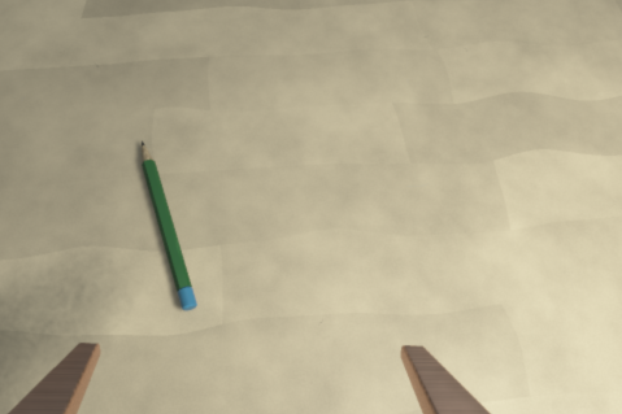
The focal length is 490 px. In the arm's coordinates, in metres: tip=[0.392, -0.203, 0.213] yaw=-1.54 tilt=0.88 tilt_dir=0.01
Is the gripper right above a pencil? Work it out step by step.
Pencil: at (168, 232)
Where the gripper would land if lowered straight down: (243, 398)
Error right in the image: about -0.048 m
Error up in the image: about 0.095 m
Image right, in the arm's axes = (cos(yaw), sin(yaw)) = (cos(-1.54), sin(-1.54)) = (0.031, -1.000)
Image up, in the arm's axes = (-sin(yaw), cos(yaw)) = (1.000, 0.031)
Move = error right * image right + error up * image up = -0.048 * (0.031, -1.000) + 0.095 * (1.000, 0.031) = (0.094, 0.051) m
Target = tip + move = (0.392, -0.203) + (0.094, 0.051) = (0.486, -0.152) m
Length of the move = sqrt(0.094^2 + 0.051^2) = 0.107 m
Lined up (within 0.02 m)? 0.107 >= 0.02, so no
